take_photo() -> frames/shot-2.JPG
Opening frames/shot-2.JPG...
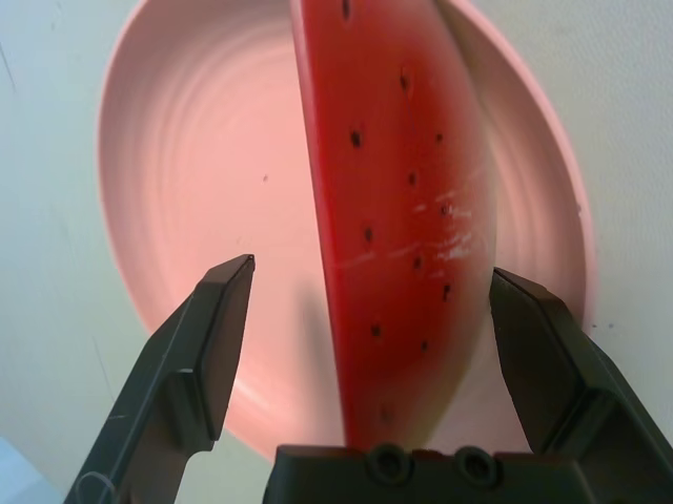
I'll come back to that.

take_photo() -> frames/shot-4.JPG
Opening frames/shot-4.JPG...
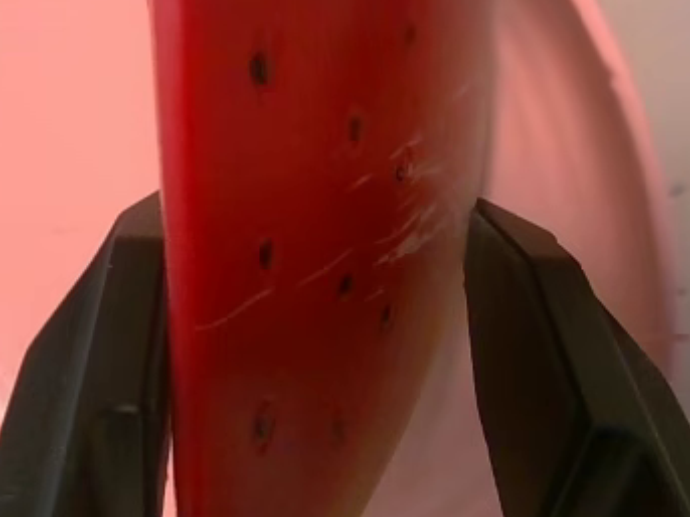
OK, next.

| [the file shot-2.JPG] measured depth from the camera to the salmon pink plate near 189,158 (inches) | 7.1 |
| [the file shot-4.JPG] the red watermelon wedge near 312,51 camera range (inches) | 3.1 |
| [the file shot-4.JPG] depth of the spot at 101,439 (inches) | 3.1 |
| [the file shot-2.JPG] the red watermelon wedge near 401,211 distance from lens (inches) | 3.3 |
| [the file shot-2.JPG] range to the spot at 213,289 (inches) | 3.9 |
